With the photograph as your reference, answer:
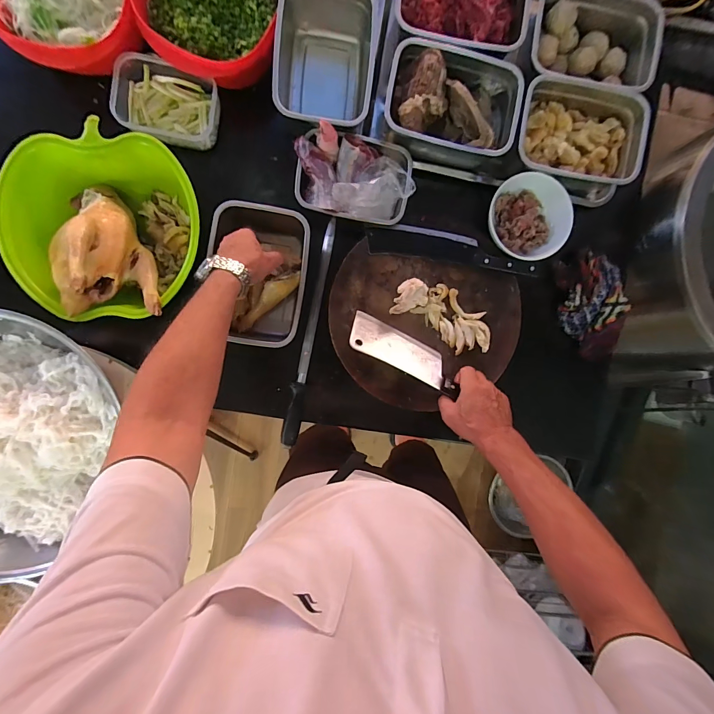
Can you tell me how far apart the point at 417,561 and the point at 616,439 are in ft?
4.27

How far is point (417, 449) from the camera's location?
90.2 cm

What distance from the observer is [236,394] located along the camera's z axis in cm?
65.0

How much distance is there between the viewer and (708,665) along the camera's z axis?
47.68 inches

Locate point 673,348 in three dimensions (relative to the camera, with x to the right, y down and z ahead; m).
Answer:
(0.700, -0.019, 0.782)

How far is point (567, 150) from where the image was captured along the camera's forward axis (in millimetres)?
584

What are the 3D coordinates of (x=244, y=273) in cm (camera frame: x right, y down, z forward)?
(-15.0, -11.1, 47.0)

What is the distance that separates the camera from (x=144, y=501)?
10.12 inches

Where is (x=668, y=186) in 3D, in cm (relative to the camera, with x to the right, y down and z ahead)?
(54.3, -29.7, 61.7)

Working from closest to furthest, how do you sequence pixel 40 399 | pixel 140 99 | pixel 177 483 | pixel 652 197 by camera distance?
1. pixel 177 483
2. pixel 40 399
3. pixel 140 99
4. pixel 652 197

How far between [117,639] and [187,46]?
710 mm

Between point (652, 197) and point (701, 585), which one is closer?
point (652, 197)

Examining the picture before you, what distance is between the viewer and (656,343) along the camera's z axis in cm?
84.1

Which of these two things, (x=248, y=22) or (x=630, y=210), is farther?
(x=630, y=210)

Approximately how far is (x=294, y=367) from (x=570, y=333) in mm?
518

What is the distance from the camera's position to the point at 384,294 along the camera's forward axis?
613 mm

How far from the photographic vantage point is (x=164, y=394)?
35.1 cm

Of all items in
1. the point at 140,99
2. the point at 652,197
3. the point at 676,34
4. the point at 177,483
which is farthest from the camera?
the point at 676,34

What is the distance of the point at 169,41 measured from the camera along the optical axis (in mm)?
517

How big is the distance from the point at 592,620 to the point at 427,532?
19.1 cm

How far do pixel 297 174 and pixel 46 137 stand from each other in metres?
0.34

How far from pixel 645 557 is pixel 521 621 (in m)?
1.75
